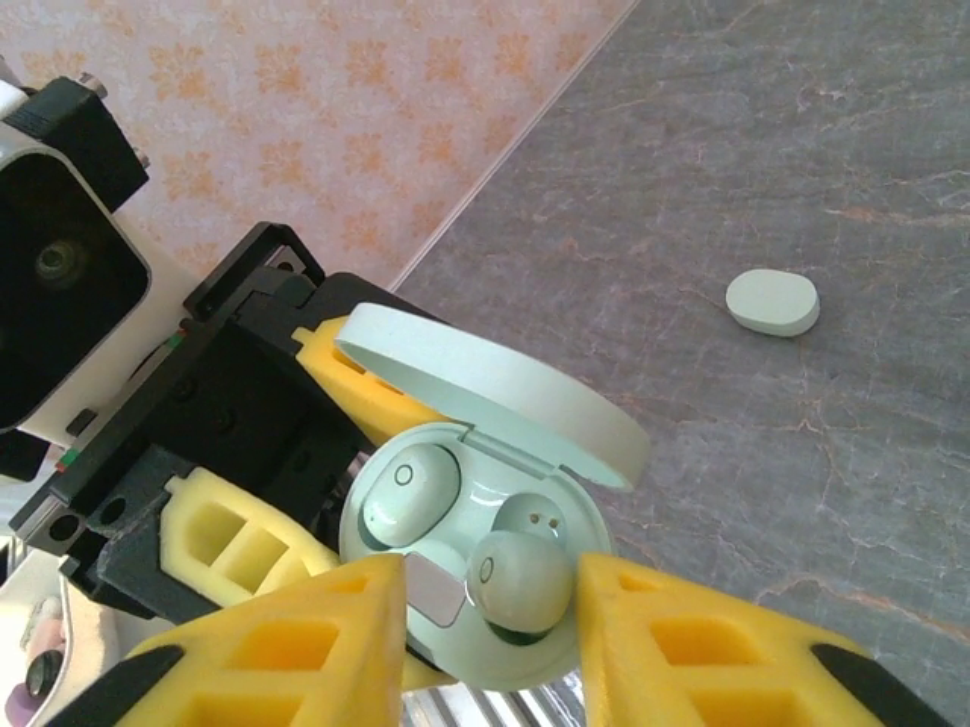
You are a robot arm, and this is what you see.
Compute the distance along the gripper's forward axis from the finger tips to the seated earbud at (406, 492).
approximately 2 cm

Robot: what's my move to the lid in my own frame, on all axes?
right 0 cm, up 3 cm, forward 0 cm

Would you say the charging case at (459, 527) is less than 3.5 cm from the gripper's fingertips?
yes

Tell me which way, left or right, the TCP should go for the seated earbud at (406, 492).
left

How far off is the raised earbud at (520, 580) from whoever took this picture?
approximately 9 cm

